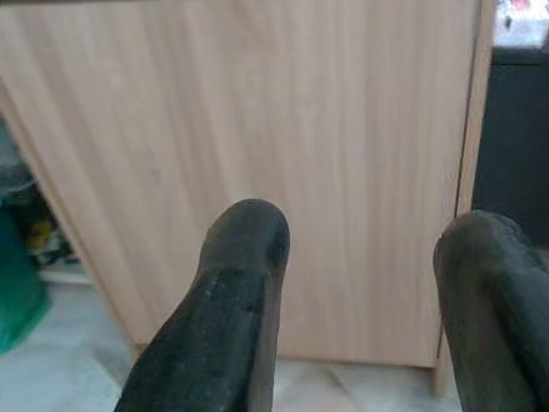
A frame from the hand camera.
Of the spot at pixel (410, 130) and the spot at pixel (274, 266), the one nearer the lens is the spot at pixel (274, 266).
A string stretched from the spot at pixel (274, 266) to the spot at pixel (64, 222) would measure 74.3 centimeters.
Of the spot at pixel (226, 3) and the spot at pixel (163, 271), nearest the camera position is the spot at pixel (226, 3).
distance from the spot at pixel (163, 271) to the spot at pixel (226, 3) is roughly 43.6 centimeters
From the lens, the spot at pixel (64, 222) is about 76.6 centimeters away.
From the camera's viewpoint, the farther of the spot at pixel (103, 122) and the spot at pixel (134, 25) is the spot at pixel (103, 122).
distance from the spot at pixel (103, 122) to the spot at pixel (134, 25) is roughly 14.1 centimeters
